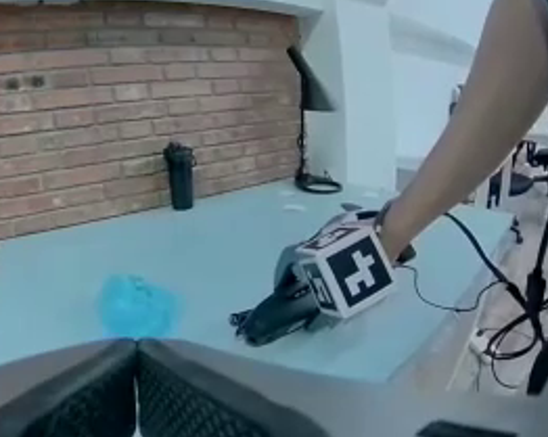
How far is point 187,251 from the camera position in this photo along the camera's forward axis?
27.11 inches

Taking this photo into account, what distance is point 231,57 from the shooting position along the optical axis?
105.4cm

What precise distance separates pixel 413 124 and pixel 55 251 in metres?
2.131

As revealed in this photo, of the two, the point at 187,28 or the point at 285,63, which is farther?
the point at 285,63

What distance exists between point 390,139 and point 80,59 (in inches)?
52.97

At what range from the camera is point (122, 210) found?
897 millimetres

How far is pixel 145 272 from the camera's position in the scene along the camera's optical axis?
0.583m

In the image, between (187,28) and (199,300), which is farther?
(187,28)

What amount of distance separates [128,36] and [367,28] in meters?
1.009

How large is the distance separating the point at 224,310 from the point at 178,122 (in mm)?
693

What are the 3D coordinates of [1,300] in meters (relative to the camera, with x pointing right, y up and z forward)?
(-0.466, -0.170, 0.417)

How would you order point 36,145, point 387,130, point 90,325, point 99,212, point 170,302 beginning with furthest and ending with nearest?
point 387,130
point 99,212
point 36,145
point 170,302
point 90,325

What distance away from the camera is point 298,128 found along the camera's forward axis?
1.370 metres

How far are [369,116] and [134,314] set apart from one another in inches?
50.23

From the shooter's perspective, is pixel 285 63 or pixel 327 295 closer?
pixel 327 295

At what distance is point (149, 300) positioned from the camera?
43.8 cm

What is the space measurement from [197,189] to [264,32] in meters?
0.667

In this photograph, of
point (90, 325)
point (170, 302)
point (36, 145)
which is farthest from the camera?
point (36, 145)

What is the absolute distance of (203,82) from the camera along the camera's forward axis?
3.275 ft

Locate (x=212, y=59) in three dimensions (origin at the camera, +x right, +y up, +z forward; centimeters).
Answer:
(-18.0, 54.5, 100.1)

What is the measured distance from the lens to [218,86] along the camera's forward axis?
1.043 metres

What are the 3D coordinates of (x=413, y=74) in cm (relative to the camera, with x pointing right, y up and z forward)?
(93.0, 86.1, 199.2)

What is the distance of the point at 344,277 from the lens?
12.17 inches
